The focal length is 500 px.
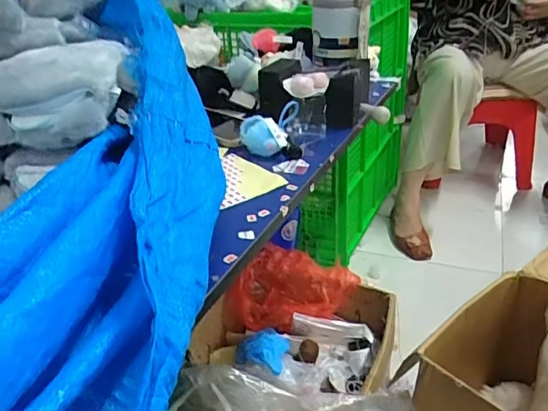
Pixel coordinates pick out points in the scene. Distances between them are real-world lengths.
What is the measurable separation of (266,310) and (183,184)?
529 millimetres

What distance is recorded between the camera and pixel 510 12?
4.826ft

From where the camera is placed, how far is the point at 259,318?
0.888 meters

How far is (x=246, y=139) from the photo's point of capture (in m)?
0.641

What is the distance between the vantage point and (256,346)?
2.624 ft

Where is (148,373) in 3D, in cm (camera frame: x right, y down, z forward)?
(-6.5, 8.6, 25.5)

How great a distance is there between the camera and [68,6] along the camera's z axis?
63.3 cm

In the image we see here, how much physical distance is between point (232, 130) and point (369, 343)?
43.2cm

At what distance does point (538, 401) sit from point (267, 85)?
554 millimetres

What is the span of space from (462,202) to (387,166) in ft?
0.911

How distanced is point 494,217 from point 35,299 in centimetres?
146.9

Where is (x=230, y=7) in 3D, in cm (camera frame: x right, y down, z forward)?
(-8.9, -40.9, 102.9)

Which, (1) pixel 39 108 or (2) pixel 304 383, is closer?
(1) pixel 39 108

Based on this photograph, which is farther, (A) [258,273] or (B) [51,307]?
(A) [258,273]

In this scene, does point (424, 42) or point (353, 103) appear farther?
point (424, 42)

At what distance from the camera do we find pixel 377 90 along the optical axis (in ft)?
2.861

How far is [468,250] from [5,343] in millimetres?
1304

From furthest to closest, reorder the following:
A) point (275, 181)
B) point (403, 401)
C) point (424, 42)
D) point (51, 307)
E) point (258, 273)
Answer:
point (424, 42)
point (258, 273)
point (403, 401)
point (275, 181)
point (51, 307)

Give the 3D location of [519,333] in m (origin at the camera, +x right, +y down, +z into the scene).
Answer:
(0.387, 0.201, 0.791)

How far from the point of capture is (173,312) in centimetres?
29.7

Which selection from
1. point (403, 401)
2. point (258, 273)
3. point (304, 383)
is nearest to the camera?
point (403, 401)

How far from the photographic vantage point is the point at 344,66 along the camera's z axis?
2.336 ft

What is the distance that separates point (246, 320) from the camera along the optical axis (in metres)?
0.885
